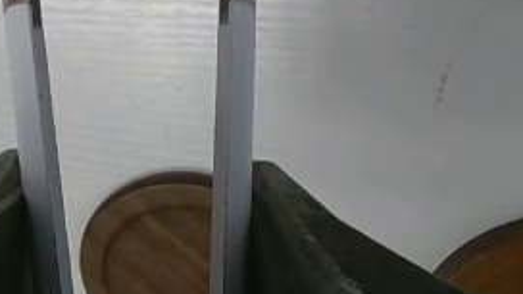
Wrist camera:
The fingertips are 11.2 centimeters off the work surface.
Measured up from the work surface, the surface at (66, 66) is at 0.0 centimeters.
